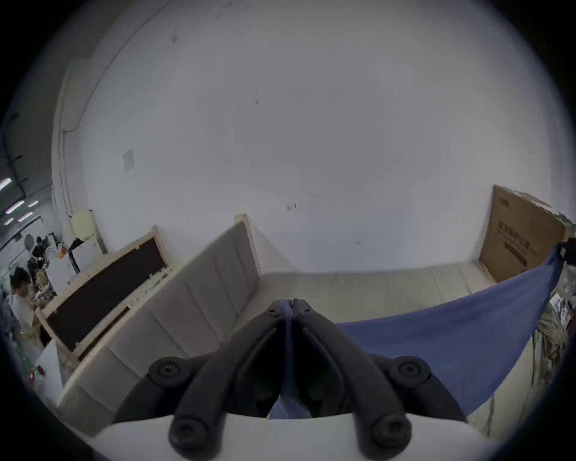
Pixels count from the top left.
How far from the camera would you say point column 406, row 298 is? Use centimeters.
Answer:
62.6 cm.
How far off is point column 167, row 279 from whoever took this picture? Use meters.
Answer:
0.429 m.
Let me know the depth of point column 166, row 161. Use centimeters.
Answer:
89.1 cm.
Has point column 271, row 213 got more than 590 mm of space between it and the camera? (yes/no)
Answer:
Yes.
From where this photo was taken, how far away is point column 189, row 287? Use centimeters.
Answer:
48.2 cm.
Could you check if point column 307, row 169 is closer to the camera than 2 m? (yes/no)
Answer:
Yes.
